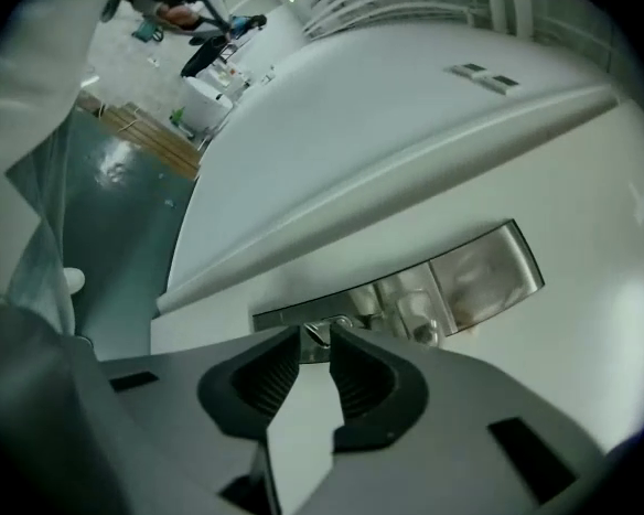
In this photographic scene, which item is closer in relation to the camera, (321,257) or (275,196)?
(321,257)

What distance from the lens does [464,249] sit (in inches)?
5.20

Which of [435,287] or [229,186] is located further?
[229,186]

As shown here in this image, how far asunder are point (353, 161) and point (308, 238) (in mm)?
183

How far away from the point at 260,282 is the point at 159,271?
748mm

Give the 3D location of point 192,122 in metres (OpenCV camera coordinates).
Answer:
(-1.653, -1.711, 1.400)

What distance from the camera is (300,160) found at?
1.286 ft

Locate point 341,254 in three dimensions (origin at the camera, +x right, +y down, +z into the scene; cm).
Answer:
(2.3, -0.4, 20.2)

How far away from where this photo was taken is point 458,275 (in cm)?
13.0

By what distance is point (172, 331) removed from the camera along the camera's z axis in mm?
378

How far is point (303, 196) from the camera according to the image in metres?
0.332

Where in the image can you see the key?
[319, 336]

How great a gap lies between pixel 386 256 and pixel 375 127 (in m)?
0.323

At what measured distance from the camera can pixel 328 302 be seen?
18.3cm

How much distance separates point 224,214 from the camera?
503 millimetres

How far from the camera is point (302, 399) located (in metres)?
0.170

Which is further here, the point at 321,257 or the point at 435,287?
the point at 321,257

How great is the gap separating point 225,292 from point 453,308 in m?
0.343
